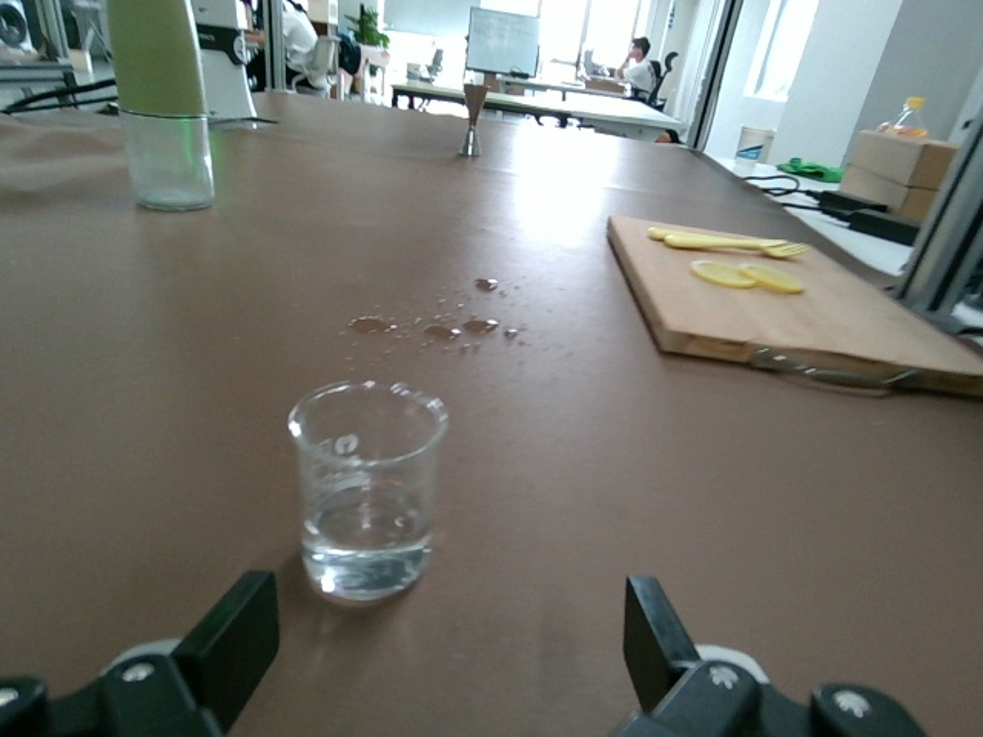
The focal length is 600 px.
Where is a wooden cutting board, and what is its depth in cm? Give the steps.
Position in the image: (830, 329)
Edges: (625, 277), (955, 340)
Size in pixels = sqrt((955 - 625)^2 + (340 - 277)^2) = 336 px
Physical size: about 26.0 cm
Depth = focal length * physical size / size in pixels = 600 * 26.0 / 336 = 46.4 cm
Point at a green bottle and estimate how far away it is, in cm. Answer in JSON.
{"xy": [158, 100], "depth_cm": 51.5}
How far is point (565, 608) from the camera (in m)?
0.208
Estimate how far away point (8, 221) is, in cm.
47.3
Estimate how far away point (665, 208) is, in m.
0.865
